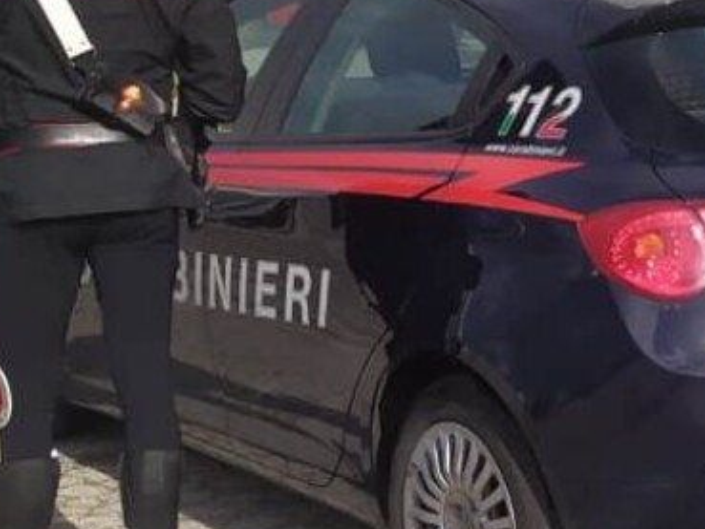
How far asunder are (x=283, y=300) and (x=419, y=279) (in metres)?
0.58

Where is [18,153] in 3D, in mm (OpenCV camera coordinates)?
(-667, -223, 3950)

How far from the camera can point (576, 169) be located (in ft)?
12.1

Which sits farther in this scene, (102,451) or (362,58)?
(102,451)

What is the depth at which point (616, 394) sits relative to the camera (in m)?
3.46

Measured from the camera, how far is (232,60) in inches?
161

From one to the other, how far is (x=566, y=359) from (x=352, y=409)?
0.79m

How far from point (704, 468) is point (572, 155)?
680 millimetres

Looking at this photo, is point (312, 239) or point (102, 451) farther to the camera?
point (102, 451)

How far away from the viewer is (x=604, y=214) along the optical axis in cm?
354

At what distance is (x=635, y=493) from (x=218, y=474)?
234cm

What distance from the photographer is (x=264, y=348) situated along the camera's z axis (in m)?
4.53

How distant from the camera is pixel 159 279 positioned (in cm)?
411

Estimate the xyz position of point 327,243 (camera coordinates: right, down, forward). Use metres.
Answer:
(-0.05, -0.05, 4.26)

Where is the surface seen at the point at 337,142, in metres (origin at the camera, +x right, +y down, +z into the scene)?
(-0.03, -0.28, 4.45)

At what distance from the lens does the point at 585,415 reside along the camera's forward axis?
3501mm

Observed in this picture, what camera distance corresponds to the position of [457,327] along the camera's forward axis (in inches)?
149

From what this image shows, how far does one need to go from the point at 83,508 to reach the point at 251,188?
1255mm

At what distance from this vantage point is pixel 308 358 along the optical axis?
434 cm

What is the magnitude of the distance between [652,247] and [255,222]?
133cm
